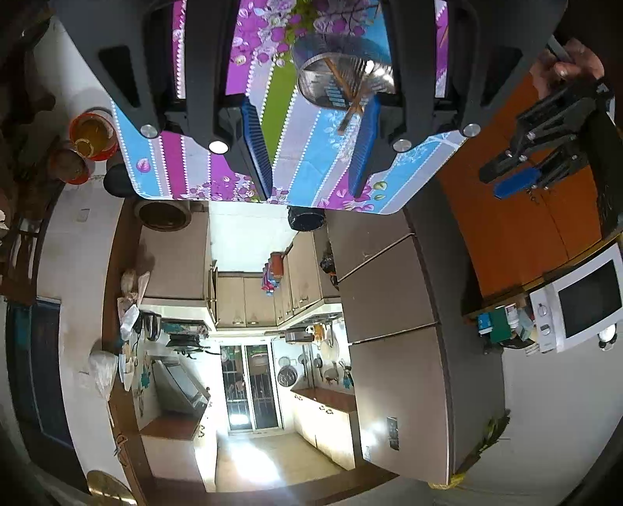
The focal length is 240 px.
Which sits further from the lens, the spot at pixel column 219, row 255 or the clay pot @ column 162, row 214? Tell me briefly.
The spot at pixel column 219, row 255.

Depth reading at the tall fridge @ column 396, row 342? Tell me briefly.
Somewhere near 86.9cm.

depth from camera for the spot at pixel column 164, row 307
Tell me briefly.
131.4cm.

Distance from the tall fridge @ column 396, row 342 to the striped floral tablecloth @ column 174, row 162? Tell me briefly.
Close to 96.2cm.

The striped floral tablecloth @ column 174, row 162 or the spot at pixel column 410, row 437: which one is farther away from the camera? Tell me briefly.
The spot at pixel column 410, row 437.

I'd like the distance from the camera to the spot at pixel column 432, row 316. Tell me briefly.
It's roughly 73.7cm from the lens.

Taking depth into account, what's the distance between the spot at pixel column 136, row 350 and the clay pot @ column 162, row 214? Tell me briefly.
I'd say 97.9cm.

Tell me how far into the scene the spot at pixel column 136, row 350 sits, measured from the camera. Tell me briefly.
The camera is 123.2cm from the spot at pixel column 136, row 350.

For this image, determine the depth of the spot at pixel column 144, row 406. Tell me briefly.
Roughly 110.7cm from the viewpoint.

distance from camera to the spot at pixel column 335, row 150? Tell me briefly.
49.2cm.

